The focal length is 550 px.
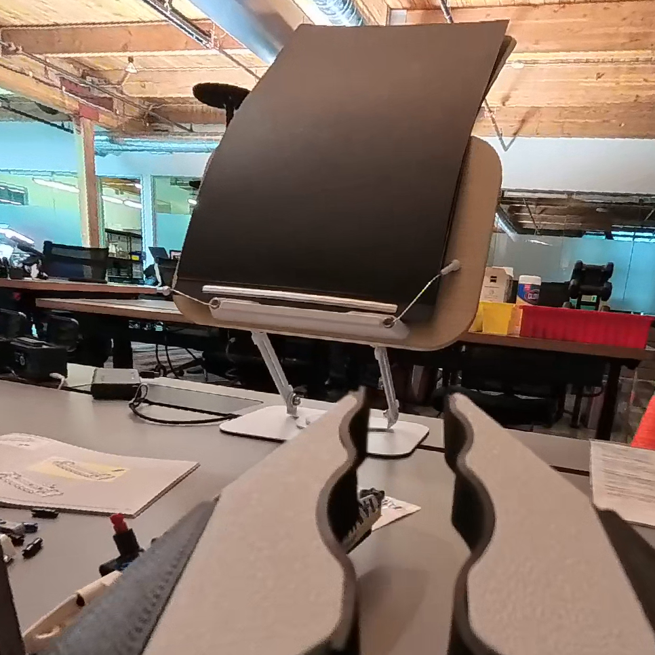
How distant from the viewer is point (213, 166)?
0.696 meters

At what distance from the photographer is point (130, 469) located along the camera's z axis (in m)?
0.486

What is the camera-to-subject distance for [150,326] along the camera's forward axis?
252.6 centimetres

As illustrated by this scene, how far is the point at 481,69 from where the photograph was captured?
2.218ft

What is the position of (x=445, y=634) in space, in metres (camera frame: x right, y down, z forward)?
(0.060, 0.156, 0.246)

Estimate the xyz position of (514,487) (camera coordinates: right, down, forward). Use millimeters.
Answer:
(34, 29, 90)

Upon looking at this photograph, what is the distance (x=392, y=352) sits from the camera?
6.558 feet

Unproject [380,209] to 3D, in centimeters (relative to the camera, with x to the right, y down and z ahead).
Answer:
(6.0, -11.2, 59.4)

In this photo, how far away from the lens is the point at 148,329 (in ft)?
8.224

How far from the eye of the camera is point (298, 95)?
0.730 metres

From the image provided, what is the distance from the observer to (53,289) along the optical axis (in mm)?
2671

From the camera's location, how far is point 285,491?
9.4cm
